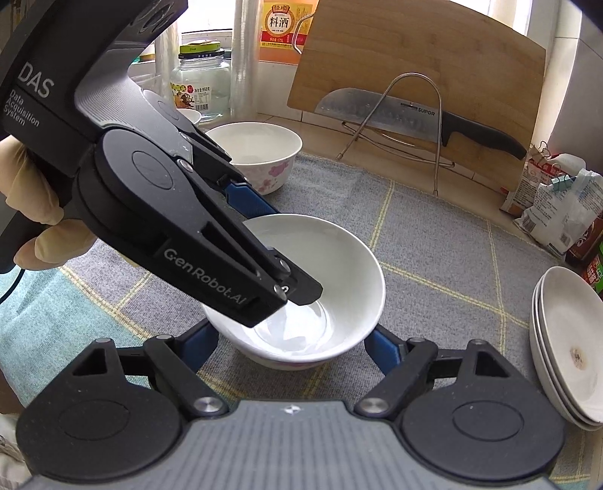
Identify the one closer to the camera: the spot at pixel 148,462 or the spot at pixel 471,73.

The spot at pixel 148,462.

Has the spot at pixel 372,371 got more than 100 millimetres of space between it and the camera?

Yes.

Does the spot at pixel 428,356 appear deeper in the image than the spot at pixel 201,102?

No.

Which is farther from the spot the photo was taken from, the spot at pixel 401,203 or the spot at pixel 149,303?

The spot at pixel 401,203.

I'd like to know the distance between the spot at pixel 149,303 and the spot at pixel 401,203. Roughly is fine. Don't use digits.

Two hundred eighty-six millimetres.

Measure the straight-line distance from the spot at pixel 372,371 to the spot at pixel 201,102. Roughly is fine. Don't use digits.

Four hundred sixty-two millimetres.

